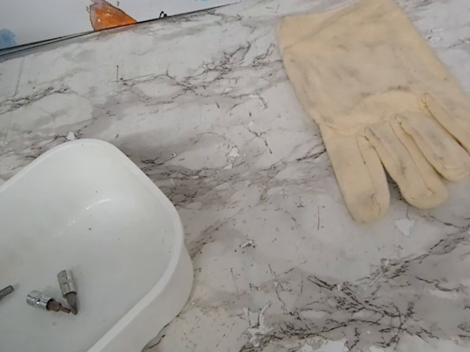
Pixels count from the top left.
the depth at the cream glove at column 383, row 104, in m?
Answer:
The cream glove at column 383, row 104 sits about 0.373 m away.
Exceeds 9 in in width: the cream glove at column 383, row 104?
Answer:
nope
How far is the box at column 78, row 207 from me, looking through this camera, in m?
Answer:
Depth: 0.378 m.
